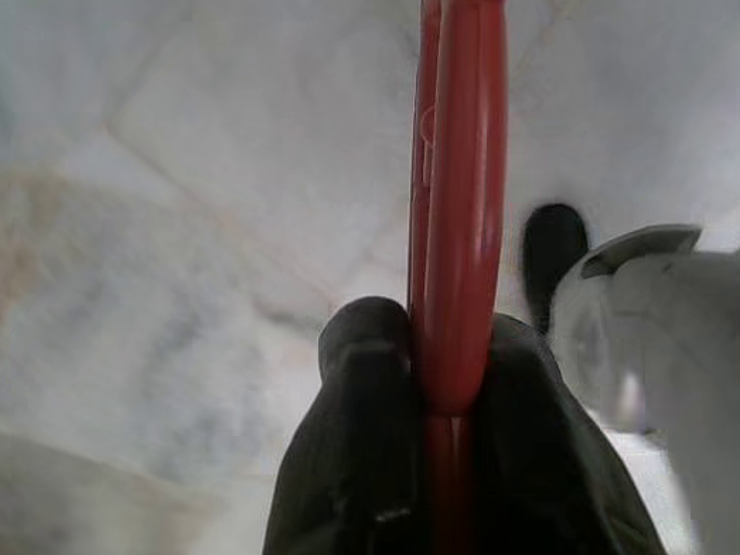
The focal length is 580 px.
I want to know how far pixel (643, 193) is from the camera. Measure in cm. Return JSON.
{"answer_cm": 60.9}
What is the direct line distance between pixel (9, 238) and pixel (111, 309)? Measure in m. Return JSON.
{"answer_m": 0.149}
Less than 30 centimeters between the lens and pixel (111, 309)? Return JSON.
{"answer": false}
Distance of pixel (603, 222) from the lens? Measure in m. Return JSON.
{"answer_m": 0.618}
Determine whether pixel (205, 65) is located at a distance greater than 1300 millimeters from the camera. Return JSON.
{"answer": false}
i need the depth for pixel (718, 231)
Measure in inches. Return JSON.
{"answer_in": 24.0}
